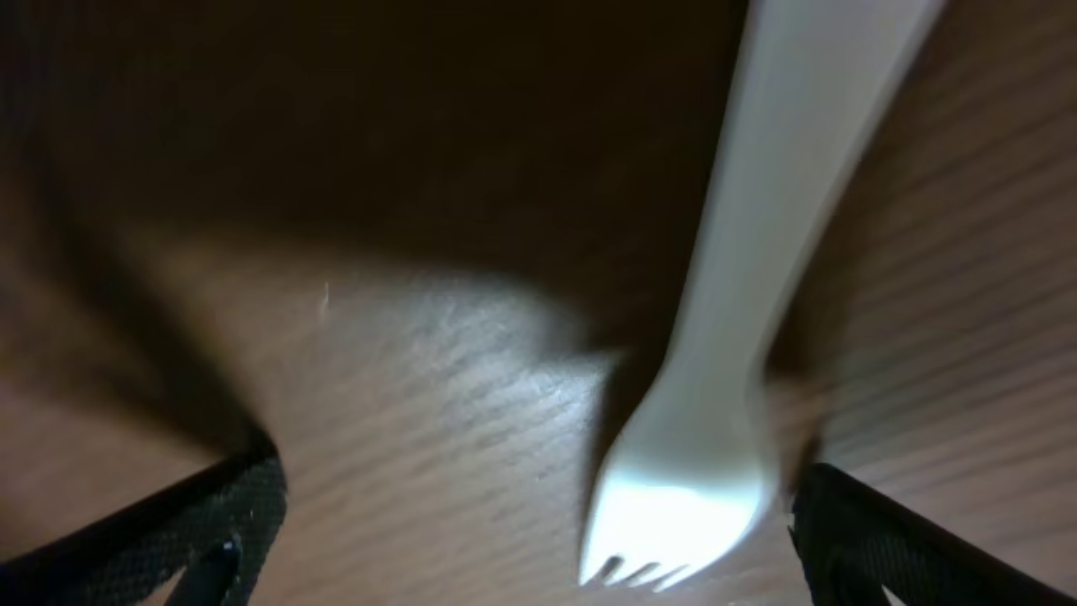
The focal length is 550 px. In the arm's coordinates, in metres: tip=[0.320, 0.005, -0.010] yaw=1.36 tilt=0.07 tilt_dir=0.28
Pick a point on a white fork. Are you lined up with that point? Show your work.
White fork: at (682, 497)
Where the gripper would land: (531, 478)
Error right in the picture ≈ 0.027 m
Error up in the picture ≈ -0.002 m
Picture right, in the arm's axes = (cos(yaw), sin(yaw)) = (cos(1.36), sin(1.36)) = (0.209, 0.978)
Picture up, in the arm's axes = (-sin(yaw), cos(yaw)) = (-0.978, 0.209)
Move = error right * picture right + error up * picture up = 0.027 * (0.209, 0.978) + (-0.002) * (-0.978, 0.209) = (0.008, 0.026) m
Goal = tip + move = (0.320, 0.005) + (0.008, 0.026) = (0.328, 0.031) m
Length of the move = sqrt(0.008^2 + 0.026^2) = 0.027 m
Lined up (within 0.02 m)? 0.027 >= 0.02, so no
